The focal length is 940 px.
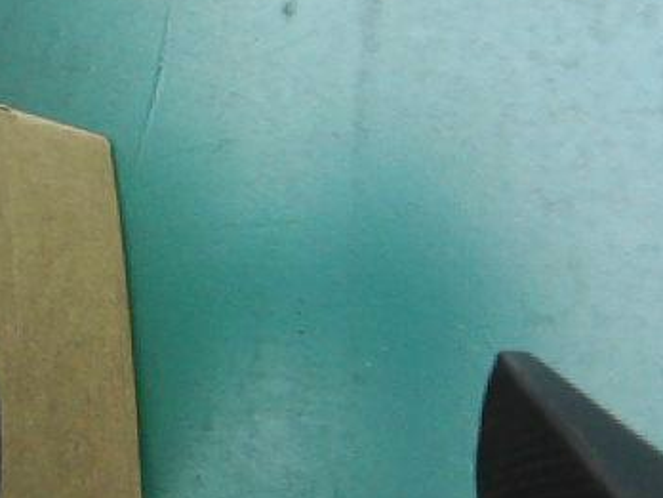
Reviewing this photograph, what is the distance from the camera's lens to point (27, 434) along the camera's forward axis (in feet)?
0.59

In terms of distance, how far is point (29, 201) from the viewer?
18.5cm

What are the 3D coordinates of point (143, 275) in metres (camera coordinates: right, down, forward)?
(-0.049, 0.007, 0.242)

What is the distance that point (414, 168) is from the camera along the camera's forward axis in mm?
236

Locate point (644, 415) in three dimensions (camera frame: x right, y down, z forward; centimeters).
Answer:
(7.3, 3.8, 23.7)

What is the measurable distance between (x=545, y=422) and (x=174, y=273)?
152mm

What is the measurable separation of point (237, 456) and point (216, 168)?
74 mm

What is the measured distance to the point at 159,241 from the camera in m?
0.24

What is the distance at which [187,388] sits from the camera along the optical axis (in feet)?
0.80

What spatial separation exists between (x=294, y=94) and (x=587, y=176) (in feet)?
0.24

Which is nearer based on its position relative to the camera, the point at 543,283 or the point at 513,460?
the point at 513,460

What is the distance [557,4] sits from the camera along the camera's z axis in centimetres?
23.1

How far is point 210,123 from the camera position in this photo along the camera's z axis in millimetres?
238

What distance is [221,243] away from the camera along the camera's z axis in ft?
0.79

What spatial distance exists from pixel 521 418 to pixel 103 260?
0.457ft

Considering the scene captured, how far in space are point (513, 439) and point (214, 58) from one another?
15.0cm

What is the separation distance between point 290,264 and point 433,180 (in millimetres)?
41

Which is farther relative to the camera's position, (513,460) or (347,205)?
(347,205)

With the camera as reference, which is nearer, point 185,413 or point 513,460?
point 513,460

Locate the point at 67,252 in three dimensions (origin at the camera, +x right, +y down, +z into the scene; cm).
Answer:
(-5.8, 0.1, 20.4)

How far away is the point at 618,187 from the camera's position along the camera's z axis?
23.4 centimetres
